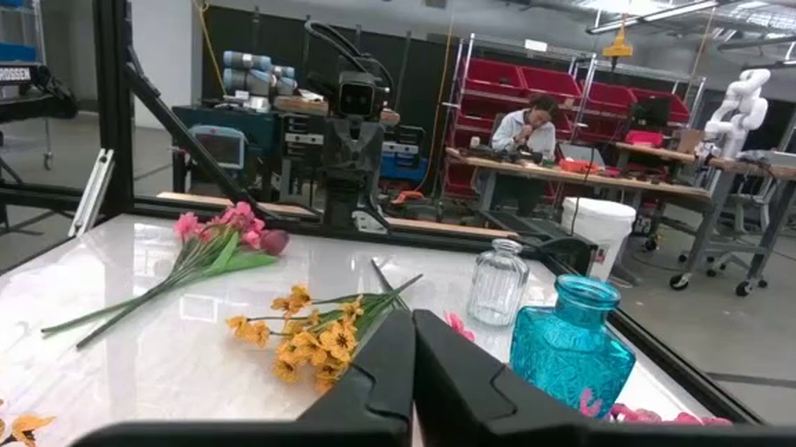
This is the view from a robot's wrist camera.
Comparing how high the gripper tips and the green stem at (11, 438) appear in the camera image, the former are higher.
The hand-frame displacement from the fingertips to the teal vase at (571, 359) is 12.9 cm to the right, 12.3 cm down and 16.8 cm forward.
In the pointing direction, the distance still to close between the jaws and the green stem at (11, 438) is 12.2 cm.
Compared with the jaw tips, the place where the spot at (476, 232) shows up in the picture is higher.
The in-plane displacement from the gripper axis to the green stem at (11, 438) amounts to 23.4 cm to the left and 15.1 cm down.
